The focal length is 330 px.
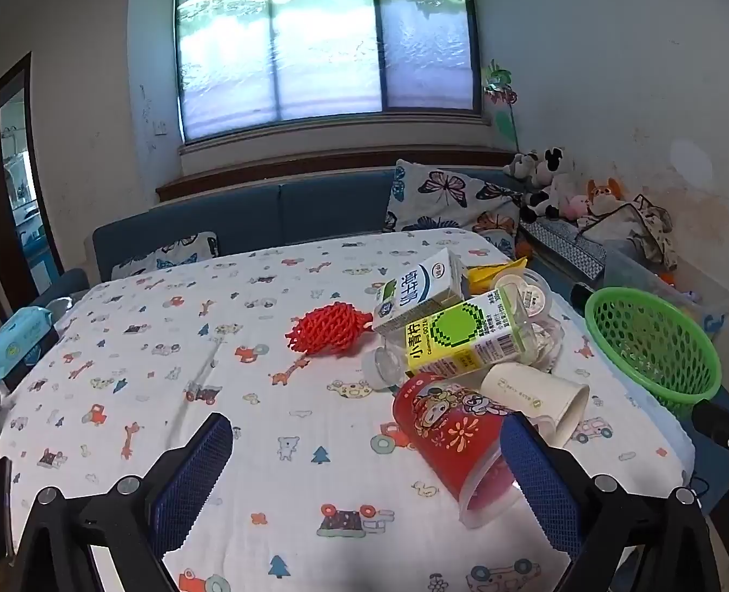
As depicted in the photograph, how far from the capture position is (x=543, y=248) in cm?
128.7

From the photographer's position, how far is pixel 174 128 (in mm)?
1721

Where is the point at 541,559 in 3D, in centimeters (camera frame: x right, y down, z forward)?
(12.8, 18.4, 15.6)

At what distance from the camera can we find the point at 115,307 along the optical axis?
1.803ft

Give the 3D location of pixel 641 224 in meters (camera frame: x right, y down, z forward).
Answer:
(0.947, -0.268, 0.831)

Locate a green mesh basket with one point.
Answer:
(651,344)

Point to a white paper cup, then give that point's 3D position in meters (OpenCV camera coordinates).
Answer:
(538, 395), at (0.137, 0.076, 0.228)

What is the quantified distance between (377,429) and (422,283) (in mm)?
156

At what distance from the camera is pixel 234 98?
1798mm

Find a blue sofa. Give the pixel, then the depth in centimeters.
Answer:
(267,214), 140.1 centimeters

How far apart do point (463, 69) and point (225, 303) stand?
227.2cm

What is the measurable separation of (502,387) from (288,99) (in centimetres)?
218.9

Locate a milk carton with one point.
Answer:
[419, 293]

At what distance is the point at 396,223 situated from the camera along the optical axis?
4.491 ft

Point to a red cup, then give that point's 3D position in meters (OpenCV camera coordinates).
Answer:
[451, 436], at (0.057, 0.090, 0.197)

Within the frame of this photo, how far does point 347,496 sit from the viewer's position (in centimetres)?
22.5

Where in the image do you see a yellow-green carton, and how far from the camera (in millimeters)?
(468, 333), 267 millimeters

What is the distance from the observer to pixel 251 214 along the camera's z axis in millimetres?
1393

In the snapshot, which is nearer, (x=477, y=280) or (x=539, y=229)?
(x=477, y=280)

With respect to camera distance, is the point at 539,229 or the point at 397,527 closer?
the point at 397,527

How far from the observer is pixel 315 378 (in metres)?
0.351

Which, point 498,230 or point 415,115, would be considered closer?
point 498,230

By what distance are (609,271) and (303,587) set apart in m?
1.111
